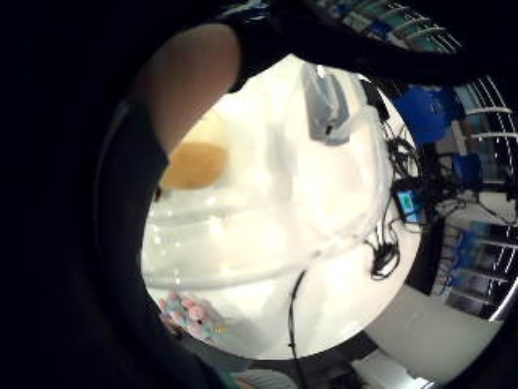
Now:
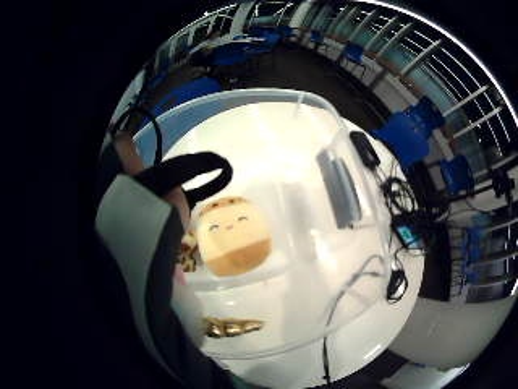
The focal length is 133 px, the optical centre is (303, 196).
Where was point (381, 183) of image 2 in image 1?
[386, 139]
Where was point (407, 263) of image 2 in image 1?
[401, 237]
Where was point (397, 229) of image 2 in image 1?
[397, 194]
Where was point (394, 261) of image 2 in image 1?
[387, 232]
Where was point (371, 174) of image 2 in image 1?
[376, 126]
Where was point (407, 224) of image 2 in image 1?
[410, 188]
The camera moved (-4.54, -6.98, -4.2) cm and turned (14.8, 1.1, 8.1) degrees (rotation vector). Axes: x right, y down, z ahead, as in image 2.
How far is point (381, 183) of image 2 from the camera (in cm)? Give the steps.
Same point in image 1: (386, 139)
Lens distortion: too large to triangulate
Estimated depth ≈ 39.7 cm
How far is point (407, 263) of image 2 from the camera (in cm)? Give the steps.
Same point in image 1: (401, 237)
Lens distortion: too large to triangulate
Estimated depth ≈ 34.1 cm
